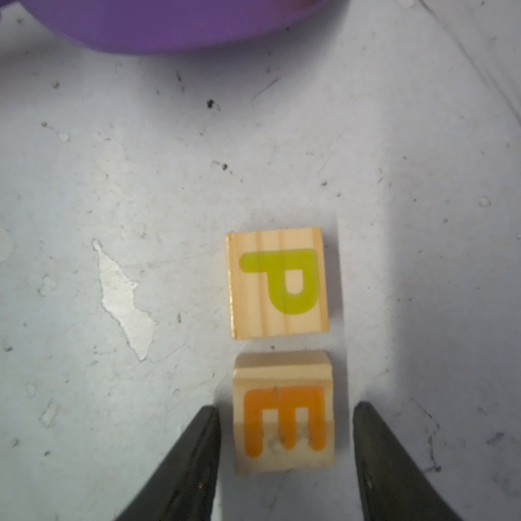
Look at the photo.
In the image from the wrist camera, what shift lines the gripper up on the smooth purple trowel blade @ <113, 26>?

That's 4 centimeters to the left and 10 centimeters up.

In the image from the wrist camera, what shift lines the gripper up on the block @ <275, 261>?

That's 0 centimeters to the left and 5 centimeters up.

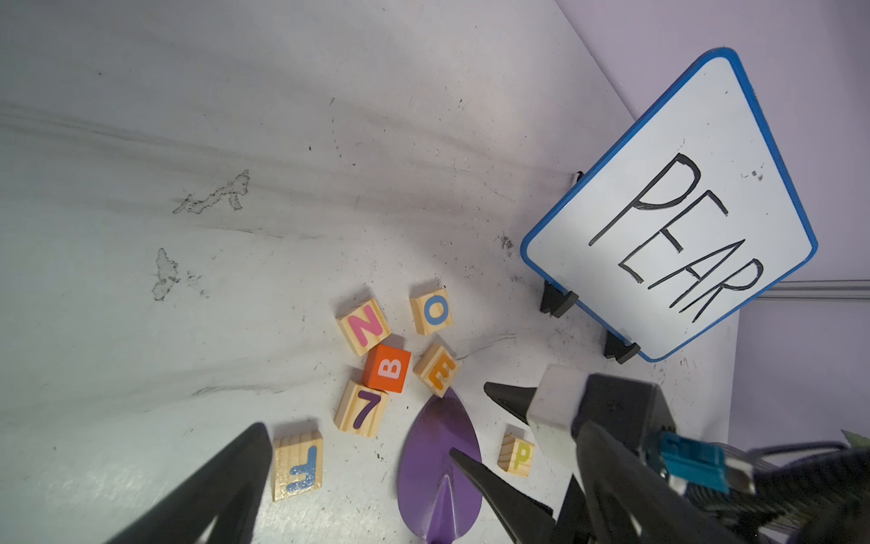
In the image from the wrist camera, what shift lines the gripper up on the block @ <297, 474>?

That's 8 centimeters to the left and 11 centimeters down.

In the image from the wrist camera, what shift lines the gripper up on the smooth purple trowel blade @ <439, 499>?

That's 1 centimeter to the right and 16 centimeters down.

